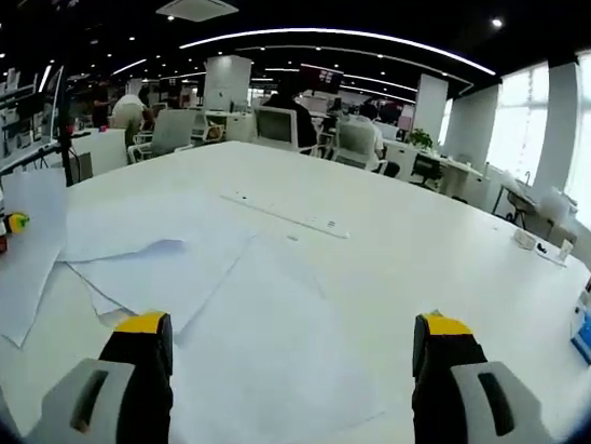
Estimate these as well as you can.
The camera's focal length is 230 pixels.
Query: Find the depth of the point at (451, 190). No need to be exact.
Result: 2.81 m
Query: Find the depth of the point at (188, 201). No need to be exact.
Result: 0.45 m
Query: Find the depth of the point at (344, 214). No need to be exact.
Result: 0.50 m
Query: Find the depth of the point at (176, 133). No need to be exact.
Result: 1.81 m
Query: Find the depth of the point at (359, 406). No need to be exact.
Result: 0.15 m
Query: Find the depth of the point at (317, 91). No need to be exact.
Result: 2.72 m
